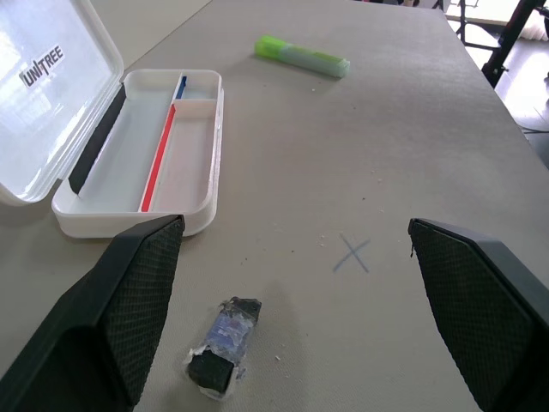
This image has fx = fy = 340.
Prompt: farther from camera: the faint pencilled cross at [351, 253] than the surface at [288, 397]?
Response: Yep.

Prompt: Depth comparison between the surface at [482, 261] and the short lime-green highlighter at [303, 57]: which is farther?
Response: short lime-green highlighter at [303, 57]

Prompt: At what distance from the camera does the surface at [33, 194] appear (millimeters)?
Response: 183

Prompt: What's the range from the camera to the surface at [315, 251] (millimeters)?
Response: 193

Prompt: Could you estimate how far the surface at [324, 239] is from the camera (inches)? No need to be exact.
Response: 8

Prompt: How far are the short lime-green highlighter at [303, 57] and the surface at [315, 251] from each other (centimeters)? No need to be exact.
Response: 27

